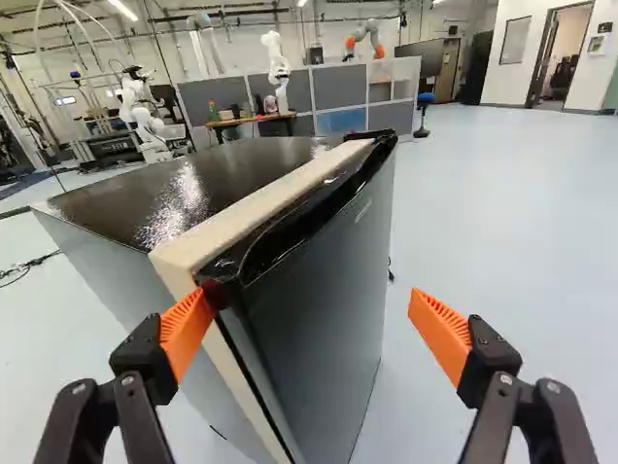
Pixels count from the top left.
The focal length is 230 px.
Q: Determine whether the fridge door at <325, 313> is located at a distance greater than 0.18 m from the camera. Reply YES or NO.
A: YES
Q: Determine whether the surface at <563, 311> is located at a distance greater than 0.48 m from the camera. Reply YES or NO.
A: YES
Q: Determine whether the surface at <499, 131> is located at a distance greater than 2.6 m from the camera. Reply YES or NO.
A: YES
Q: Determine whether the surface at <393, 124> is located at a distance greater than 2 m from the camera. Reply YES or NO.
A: YES
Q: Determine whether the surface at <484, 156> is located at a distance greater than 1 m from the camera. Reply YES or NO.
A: YES
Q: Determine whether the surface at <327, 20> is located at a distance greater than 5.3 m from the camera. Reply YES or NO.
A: YES
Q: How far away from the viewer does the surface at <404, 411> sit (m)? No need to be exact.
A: 0.7 m
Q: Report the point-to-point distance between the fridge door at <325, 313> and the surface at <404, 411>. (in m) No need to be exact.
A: 0.7 m
